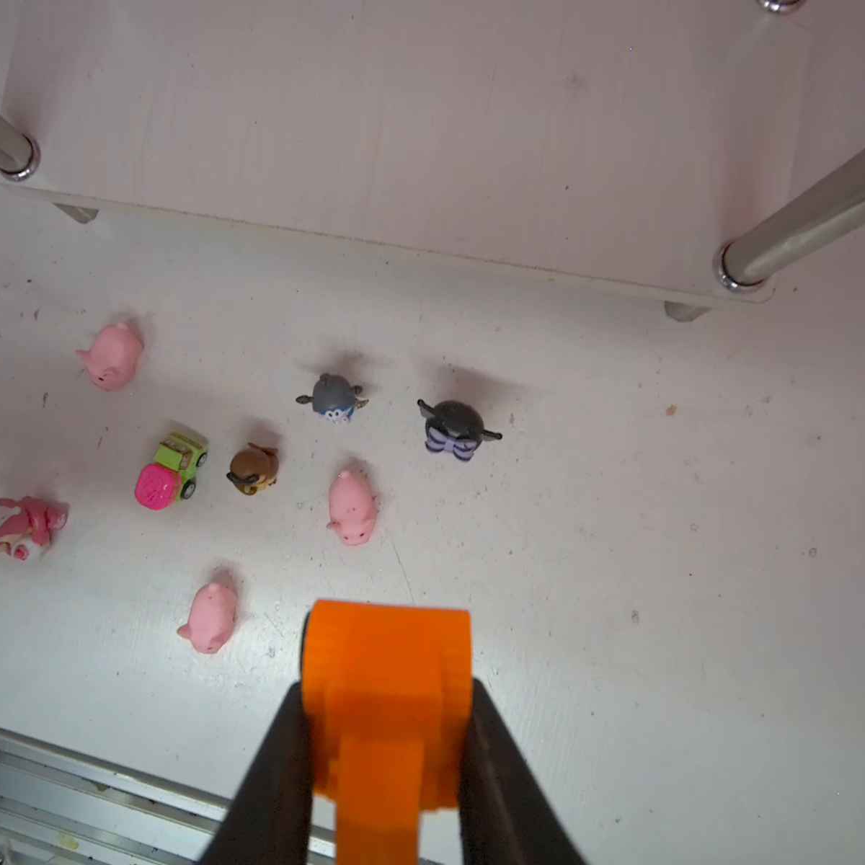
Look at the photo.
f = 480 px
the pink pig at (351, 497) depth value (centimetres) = 33.5
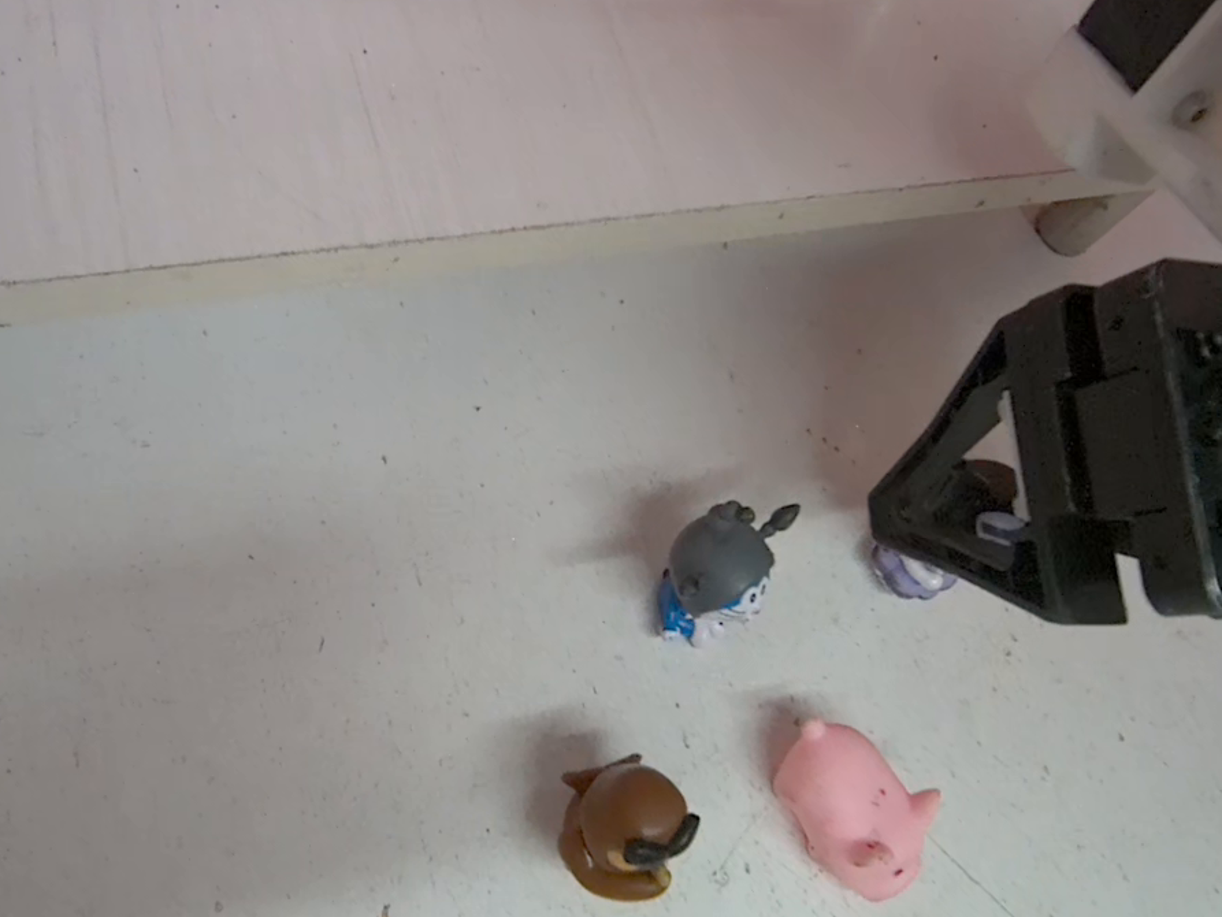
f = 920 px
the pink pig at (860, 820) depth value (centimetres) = 25.1
